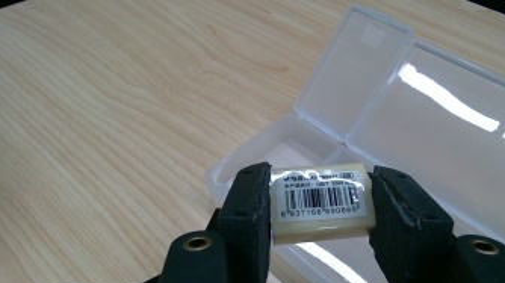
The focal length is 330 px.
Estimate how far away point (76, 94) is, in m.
0.239
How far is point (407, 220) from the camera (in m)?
0.077
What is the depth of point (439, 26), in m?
0.324
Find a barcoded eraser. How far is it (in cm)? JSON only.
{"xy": [322, 209], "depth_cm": 9.7}
